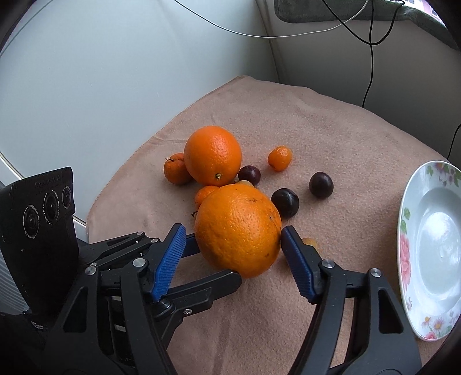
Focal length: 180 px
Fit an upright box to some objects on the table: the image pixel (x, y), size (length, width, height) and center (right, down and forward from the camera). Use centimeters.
dark purple grape: [321, 185], [2.1, 2.0, 1.8], [8.5, -0.1, 15.2] cm

